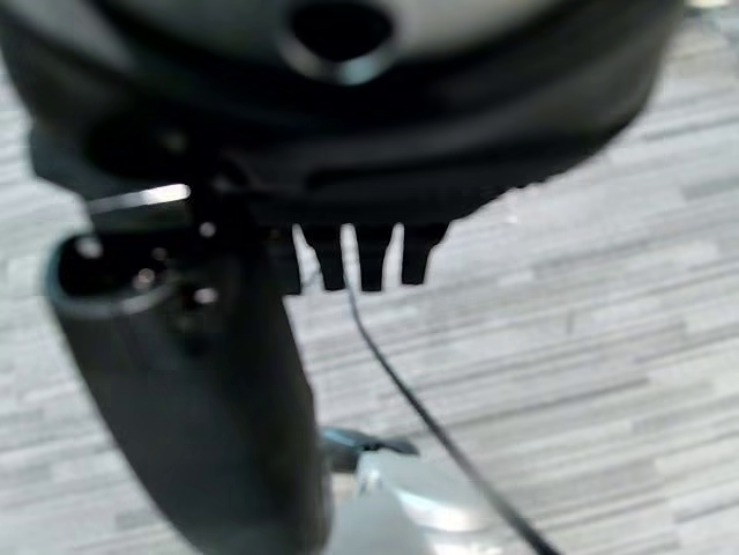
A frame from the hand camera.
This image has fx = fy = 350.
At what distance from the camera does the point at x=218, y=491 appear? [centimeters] about 7.7 centimeters
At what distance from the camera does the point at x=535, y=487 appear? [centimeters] about 61.5 centimeters
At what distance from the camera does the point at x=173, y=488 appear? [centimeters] about 7.4 centimeters
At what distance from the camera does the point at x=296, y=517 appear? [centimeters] about 9.1 centimeters
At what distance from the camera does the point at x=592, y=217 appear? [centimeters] about 68.1 centimeters
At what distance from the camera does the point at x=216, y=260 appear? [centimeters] about 6.1 centimeters
